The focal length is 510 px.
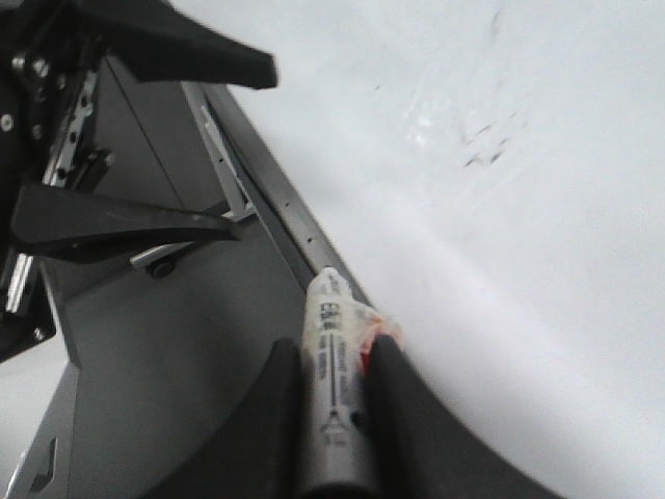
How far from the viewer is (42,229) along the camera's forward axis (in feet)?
0.59

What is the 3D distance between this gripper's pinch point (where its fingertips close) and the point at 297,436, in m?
0.03

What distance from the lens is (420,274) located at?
0.27 meters

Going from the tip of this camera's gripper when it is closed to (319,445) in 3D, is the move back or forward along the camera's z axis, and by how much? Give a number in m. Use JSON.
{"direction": "back", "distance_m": 0.037}

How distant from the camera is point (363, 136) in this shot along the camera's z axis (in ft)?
0.99

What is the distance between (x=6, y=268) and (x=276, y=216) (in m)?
0.18

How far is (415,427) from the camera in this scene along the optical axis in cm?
7.6

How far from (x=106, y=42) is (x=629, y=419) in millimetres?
255

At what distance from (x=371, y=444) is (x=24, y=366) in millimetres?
405

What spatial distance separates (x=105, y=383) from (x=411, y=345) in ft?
3.86

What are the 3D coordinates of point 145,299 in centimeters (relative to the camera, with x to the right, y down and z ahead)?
(-50.1, 16.1, 134.5)

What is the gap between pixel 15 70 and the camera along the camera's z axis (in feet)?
0.56

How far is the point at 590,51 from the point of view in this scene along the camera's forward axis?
22.3 centimetres

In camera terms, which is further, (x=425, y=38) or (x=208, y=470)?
(x=425, y=38)

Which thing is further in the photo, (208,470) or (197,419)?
(197,419)

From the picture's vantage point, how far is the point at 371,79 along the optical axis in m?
0.30

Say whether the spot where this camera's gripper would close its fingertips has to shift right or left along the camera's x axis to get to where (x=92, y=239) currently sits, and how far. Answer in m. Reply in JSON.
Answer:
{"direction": "left", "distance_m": 0.091}

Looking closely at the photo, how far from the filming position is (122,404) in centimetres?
120.8

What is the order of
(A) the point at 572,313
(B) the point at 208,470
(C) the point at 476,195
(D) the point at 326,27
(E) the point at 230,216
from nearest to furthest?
1. (B) the point at 208,470
2. (A) the point at 572,313
3. (C) the point at 476,195
4. (D) the point at 326,27
5. (E) the point at 230,216

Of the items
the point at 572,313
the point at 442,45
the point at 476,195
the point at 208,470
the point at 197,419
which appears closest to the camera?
the point at 208,470

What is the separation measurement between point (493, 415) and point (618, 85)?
15.4 cm

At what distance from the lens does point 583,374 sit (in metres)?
0.21

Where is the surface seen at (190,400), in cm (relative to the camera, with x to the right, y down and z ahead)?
(-34.1, 37.9, 119.7)

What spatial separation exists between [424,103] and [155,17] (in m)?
0.14

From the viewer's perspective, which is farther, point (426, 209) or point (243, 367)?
point (243, 367)

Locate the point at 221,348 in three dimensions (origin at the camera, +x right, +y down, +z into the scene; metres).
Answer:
(-0.280, 0.269, 1.247)

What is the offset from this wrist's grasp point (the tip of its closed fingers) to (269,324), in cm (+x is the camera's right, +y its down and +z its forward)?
(-16.6, 18.1, 114.0)
